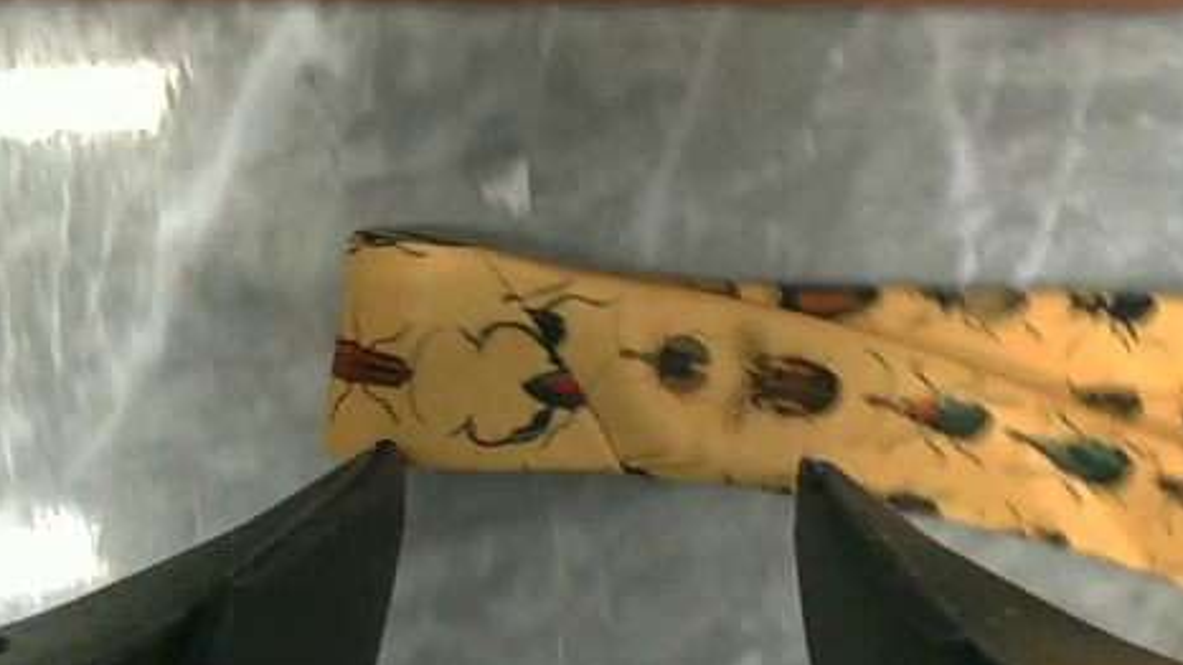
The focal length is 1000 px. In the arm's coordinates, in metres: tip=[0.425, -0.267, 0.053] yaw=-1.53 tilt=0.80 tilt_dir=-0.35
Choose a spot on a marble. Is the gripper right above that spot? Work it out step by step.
Marble: pixel (95, 206)
Spot straight below the gripper: (555, 443)
Error right in the picture: about -0.069 m
Error up in the picture: about 0.039 m
Picture right, in the arm's axes = (cos(yaw), sin(yaw)) = (cos(-1.53), sin(-1.53)) = (0.041, -0.999)
Picture up, in the arm's axes = (-sin(yaw), cos(yaw)) = (0.999, 0.041)
Move = error right * picture right + error up * picture up = -0.069 * (0.041, -0.999) + 0.039 * (0.999, 0.041) = (0.036, 0.071) m
Goal = tip + move = (0.425, -0.267) + (0.036, 0.071) = (0.461, -0.196) m
Length of the move = sqrt(0.036^2 + 0.071^2) = 0.080 m
Lined up (within 0.02 m)? 0.080 >= 0.02, so no
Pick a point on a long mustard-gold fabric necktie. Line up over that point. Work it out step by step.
Long mustard-gold fabric necktie: pixel (1128, 427)
Spot straight below the gripper: (555, 443)
Error right in the picture: about 0.128 m
Error up in the picture: about -0.006 m
Picture right, in the arm's axes = (cos(yaw), sin(yaw)) = (cos(-1.53), sin(-1.53)) = (0.041, -0.999)
Picture up, in the arm's axes = (-sin(yaw), cos(yaw)) = (0.999, 0.041)
Move = error right * picture right + error up * picture up = 0.128 * (0.041, -0.999) + (-0.006) * (0.999, 0.041) = (-0.001, -0.128) m
Goal = tip + move = (0.425, -0.267) + (-0.001, -0.128) = (0.424, -0.395) m
Length of the move = sqrt((-0.001)^2 + (-0.128)^2) = 0.128 m
Lined up to begin with (within 0.02 m)? 0.128 >= 0.02, so no
